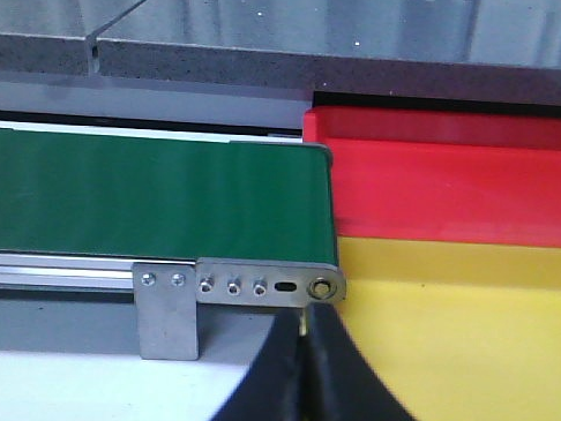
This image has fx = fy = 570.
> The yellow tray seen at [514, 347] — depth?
~0.350 metres
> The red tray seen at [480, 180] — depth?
~0.541 metres
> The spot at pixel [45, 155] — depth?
~0.402 metres
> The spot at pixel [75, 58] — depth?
~0.571 metres
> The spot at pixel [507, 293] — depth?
~0.394 metres
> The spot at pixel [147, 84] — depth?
~0.599 metres
